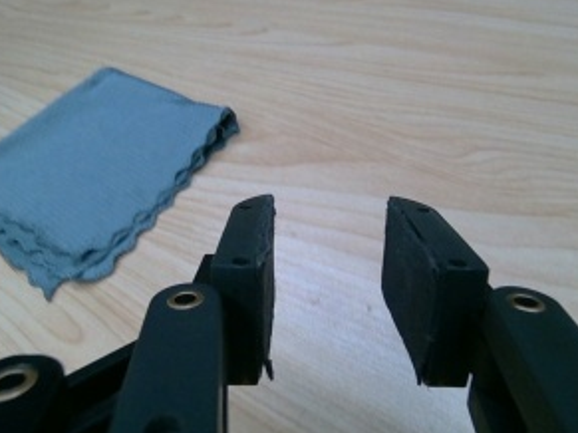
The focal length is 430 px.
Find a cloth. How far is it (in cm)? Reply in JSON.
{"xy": [68, 187], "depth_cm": 22.0}
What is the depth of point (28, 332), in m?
0.170
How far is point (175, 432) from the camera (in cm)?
4.9
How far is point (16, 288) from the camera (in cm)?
18.5
